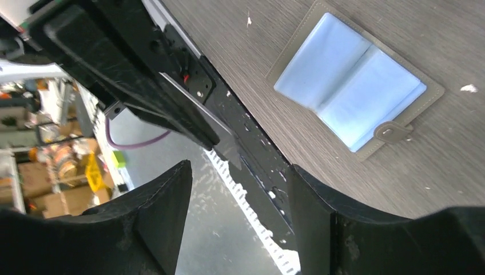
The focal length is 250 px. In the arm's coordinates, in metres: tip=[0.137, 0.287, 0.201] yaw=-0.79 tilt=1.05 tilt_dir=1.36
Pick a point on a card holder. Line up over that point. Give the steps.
Card holder: pixel (352, 94)
Spot straight below the gripper: (351, 145)
Gap right in the picture: about 0.000 m
Gap up in the picture: about 0.057 m
Picture right, in the arm's axes = (cos(yaw), sin(yaw)) = (cos(-0.79), sin(-0.79)) = (0.704, -0.710)
Picture up, in the arm's axes = (-sin(yaw), cos(yaw)) = (0.710, 0.704)
Move = gap right * picture right + gap up * picture up = 0.000 * (0.704, -0.710) + 0.057 * (0.710, 0.704) = (0.040, 0.040) m
Goal = tip + move = (0.137, 0.287) + (0.040, 0.040) = (0.177, 0.327) m
Length of the move = sqrt(0.040^2 + 0.040^2) = 0.057 m
Lined up before the move (within 0.02 m)? 0.057 >= 0.02, so no
